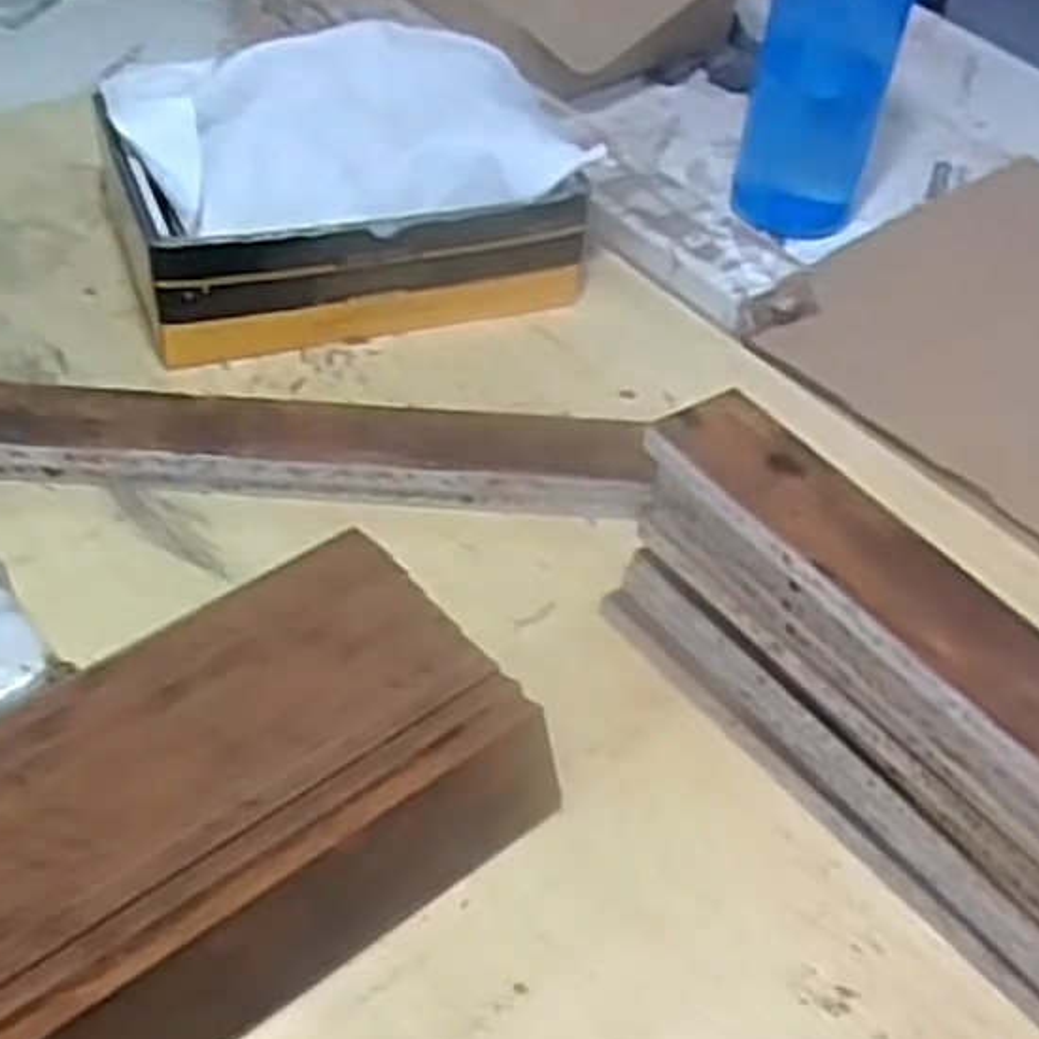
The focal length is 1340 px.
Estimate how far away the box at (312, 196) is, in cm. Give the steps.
Opposite edges: (111, 222), (590, 148)
Actual size ≈ 34.1 cm
Size in the image = sqrt((590 - 111)^2 + (222 - 148)^2) = 485 px
Distance from the camera = focal length * actual size / size in the image = 1340 * 34.1 / 485 = 94.2 cm
